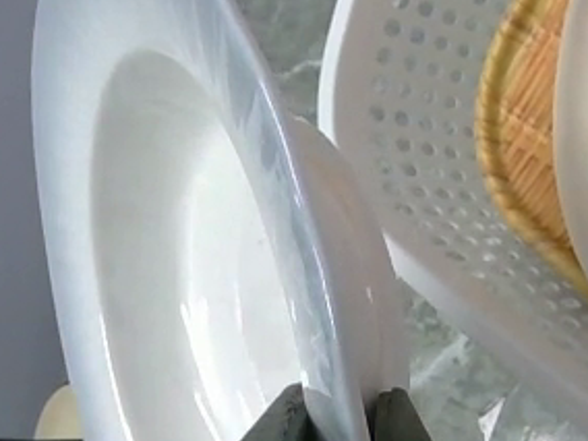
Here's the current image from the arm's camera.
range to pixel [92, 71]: 0.203 m
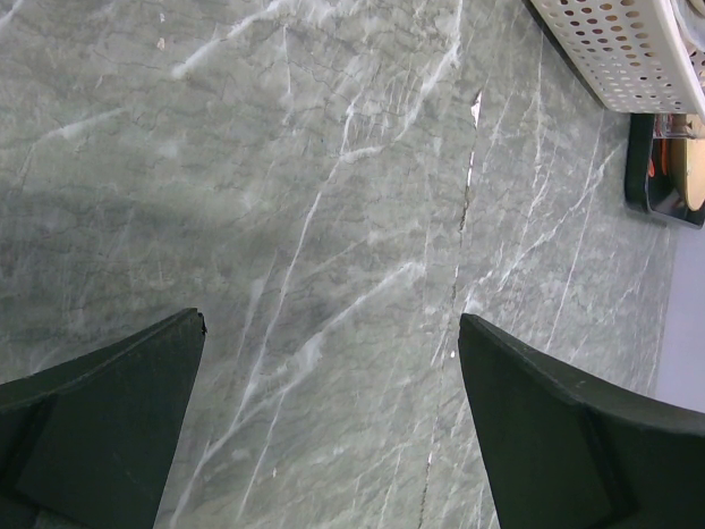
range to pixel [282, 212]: 0.196 m
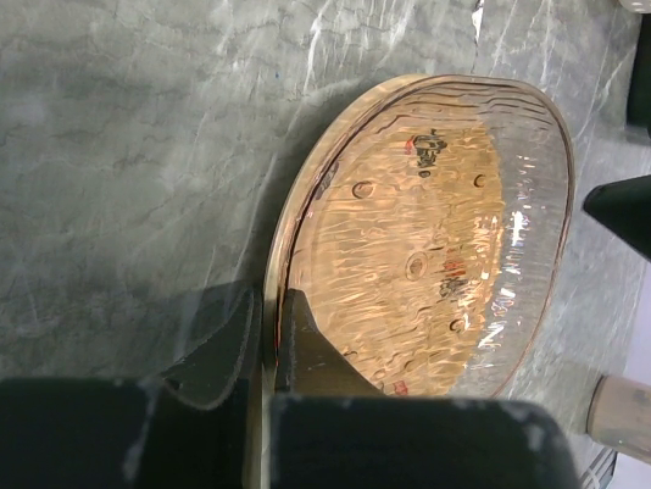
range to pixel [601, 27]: 0.363 m
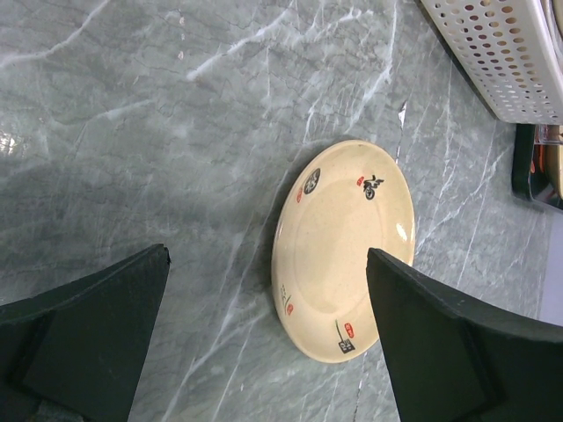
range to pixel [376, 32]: 0.263 m
